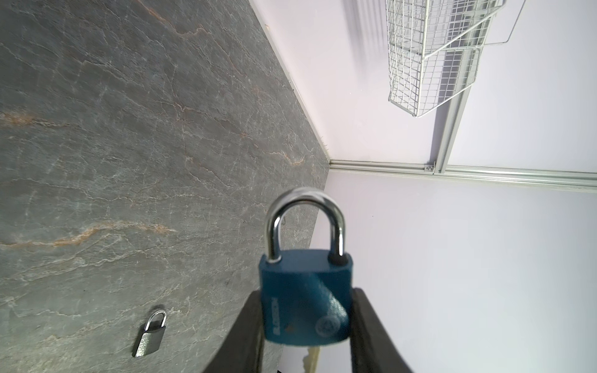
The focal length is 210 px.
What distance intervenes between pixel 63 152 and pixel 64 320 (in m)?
0.162

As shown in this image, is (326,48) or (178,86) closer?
(178,86)

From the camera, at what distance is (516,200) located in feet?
2.070

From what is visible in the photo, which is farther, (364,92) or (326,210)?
(364,92)

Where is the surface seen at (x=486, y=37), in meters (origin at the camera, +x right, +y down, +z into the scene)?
(0.304, -0.227, 0.347)

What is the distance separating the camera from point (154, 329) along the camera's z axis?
291 millimetres

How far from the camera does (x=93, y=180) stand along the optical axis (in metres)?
0.228

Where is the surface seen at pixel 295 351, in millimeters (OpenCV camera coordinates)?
(-21, 480, 642)

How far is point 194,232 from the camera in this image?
340 mm

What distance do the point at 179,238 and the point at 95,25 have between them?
254 mm

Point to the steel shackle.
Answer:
(305,207)

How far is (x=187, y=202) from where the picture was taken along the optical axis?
326 mm

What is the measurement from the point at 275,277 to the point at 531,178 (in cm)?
87.0

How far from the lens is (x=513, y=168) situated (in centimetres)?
63.5

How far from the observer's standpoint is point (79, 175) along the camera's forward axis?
21.8cm

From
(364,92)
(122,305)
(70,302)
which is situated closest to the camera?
(70,302)

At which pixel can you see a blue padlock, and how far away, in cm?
(305, 297), 8.0 cm

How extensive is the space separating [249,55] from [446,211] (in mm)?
715

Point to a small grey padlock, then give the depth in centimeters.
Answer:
(151,336), 28.6 centimeters

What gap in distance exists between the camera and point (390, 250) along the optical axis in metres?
0.705
